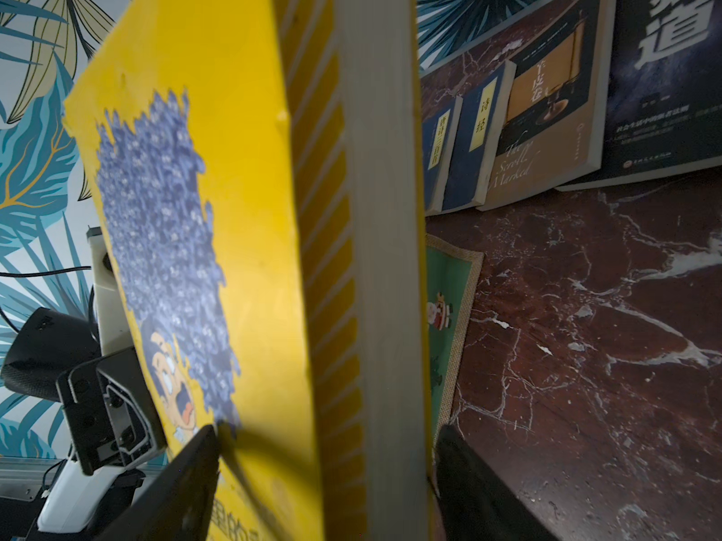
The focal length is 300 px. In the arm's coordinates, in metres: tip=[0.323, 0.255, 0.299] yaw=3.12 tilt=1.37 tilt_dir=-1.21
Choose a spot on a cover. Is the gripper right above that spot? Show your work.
Cover: at (684, 122)
Where the gripper would land: (701, 492)
Error right in the picture ≈ 0.125 m (measured in the arm's xy plane; from this camera angle, the point appears left of the landing spot)
Error up in the picture ≈ 0.214 m
Picture right, in the arm's axes = (cos(yaw), sin(yaw)) = (cos(3.12), sin(3.12)) = (-1.000, 0.022)
Picture up, in the arm's axes = (-sin(yaw), cos(yaw)) = (-0.022, -1.000)
Move = error right * picture right + error up * picture up = 0.125 * (-1.000, 0.022) + 0.214 * (-0.022, -1.000) = (-0.130, -0.211) m
Goal = tip + move = (0.323, 0.255) + (-0.130, -0.211) = (0.193, 0.044) m
Distance to move = sqrt((-0.130)^2 + (-0.211)^2) = 0.248 m
Lined up (within 0.02 m)? 0.248 >= 0.02, so no
